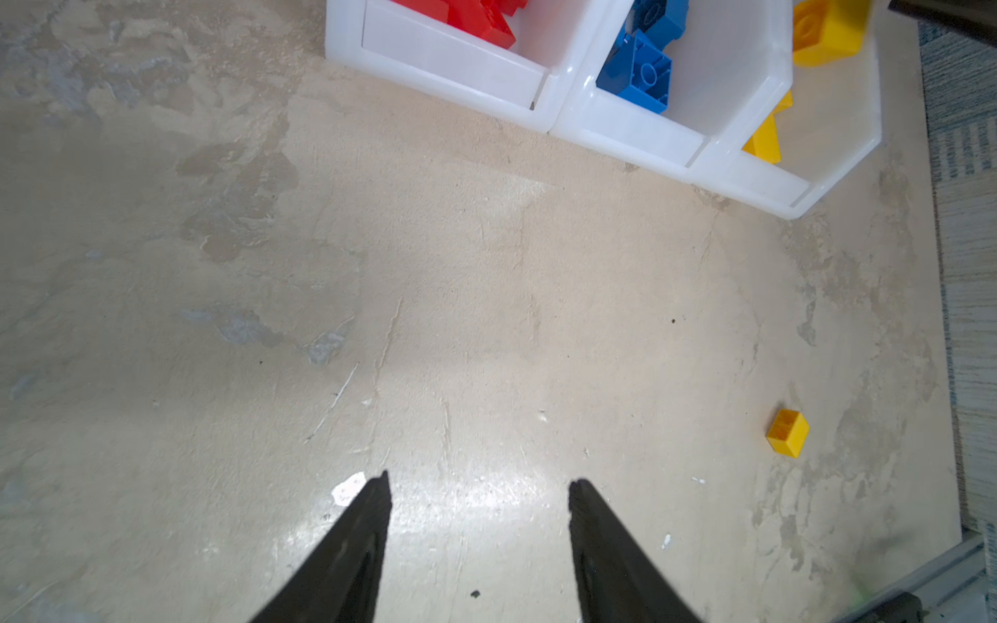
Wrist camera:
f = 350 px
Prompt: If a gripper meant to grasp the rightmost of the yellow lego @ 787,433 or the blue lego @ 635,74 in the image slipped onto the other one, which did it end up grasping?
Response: the blue lego

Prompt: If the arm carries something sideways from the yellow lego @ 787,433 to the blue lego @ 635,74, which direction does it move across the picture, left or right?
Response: left

